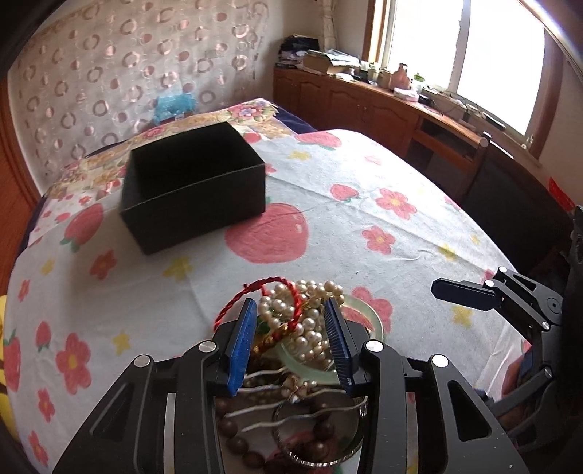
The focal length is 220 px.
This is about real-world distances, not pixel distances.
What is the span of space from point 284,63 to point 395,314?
2.275 meters

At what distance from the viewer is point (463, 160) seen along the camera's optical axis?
2.712ft

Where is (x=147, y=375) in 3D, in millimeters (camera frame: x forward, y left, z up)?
(53, 47, -41)

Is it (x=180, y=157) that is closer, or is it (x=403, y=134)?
(x=180, y=157)

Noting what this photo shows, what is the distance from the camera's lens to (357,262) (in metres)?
0.192

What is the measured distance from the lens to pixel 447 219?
0.803 ft

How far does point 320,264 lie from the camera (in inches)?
7.40

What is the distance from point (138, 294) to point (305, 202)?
187 millimetres

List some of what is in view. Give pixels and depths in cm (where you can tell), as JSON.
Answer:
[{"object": "wooden cabinet", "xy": [364, 98], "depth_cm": 114.0}, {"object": "red cord bracelet", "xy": [250, 289]}, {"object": "metal ring", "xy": [310, 438]}, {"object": "pearl necklace", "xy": [304, 310]}, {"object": "open black box", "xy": [193, 190], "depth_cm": 15.8}, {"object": "pale green jade bangle", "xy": [310, 365]}]

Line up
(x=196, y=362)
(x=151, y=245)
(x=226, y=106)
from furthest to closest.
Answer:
(x=226, y=106) → (x=151, y=245) → (x=196, y=362)

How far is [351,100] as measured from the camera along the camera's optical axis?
4.026 feet

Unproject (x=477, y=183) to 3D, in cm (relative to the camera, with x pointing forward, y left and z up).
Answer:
(52.9, -61.5, 21.5)

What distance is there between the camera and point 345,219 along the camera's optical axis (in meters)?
0.225

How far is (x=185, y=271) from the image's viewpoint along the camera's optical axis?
0.174 m

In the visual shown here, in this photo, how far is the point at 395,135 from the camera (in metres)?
1.108

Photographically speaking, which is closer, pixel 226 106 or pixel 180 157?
pixel 180 157

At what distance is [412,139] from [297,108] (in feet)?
3.608

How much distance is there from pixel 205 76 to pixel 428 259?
2096 millimetres
